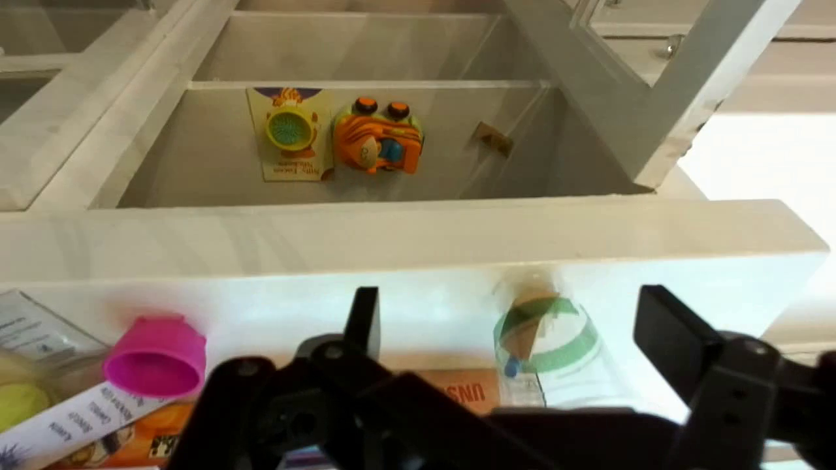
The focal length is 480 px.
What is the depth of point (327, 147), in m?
0.67
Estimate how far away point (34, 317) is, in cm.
30.3
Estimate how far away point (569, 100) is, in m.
0.56
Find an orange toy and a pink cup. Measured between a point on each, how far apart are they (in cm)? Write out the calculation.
Orange toy: pixel (379, 139), depth ≈ 63.2 cm
Pink cup: pixel (155, 363), depth ≈ 33.0 cm
Gap in the image plane ≈ 25.1 cm
Depth gap = 63.2 - 33.0 = 30.2 cm
Total distance = sqrt(gap in the image plane^2 + depth gap^2) = sqrt(25.1^2 + 30.2^2) = 39.3 cm
